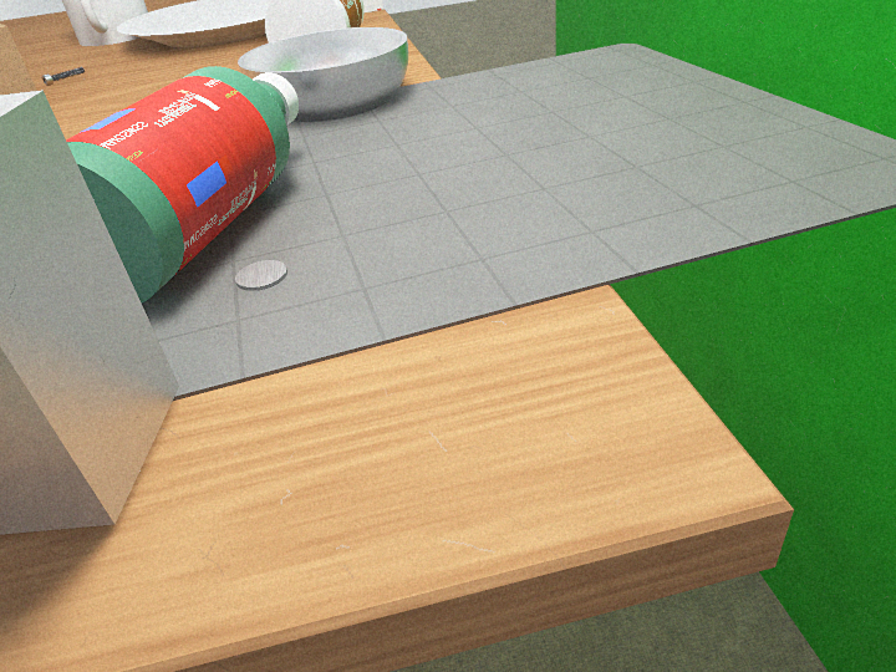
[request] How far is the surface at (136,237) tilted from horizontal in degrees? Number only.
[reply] 90
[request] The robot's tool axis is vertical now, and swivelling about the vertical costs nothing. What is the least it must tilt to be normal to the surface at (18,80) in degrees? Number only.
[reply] 90
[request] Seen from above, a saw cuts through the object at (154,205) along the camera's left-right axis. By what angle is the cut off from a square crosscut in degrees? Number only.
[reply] 18
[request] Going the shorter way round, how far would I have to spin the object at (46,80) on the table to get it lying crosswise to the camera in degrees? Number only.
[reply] 51
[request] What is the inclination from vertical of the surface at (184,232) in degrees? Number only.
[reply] 11
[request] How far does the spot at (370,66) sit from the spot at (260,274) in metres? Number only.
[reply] 0.21
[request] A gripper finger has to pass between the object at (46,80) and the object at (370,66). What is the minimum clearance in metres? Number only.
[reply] 0.27
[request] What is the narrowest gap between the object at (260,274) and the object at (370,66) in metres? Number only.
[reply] 0.18
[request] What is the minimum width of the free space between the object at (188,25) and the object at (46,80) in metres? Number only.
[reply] 0.06
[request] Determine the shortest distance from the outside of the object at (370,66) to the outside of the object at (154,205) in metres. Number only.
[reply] 0.04
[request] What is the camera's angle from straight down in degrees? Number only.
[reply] 54
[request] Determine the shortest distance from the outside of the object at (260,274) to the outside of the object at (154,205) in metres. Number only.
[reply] 0.02
